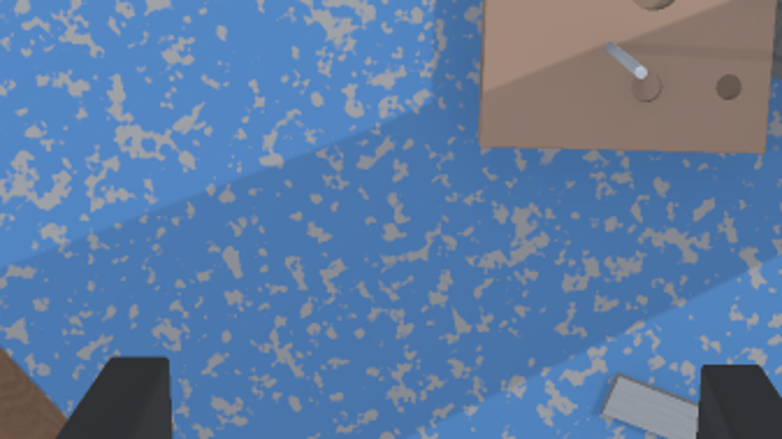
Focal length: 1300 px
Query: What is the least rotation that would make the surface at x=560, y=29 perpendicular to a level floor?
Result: 90°
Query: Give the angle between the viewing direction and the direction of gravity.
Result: 15°
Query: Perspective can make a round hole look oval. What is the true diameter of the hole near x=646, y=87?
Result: 1.2 centimetres
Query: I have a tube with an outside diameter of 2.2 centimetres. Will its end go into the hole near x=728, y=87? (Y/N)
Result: N
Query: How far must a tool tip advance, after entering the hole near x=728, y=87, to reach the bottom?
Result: 0.6 centimetres
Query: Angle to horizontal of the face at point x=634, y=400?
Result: 0°
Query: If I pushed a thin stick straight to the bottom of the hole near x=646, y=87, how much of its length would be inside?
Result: 0.4 centimetres
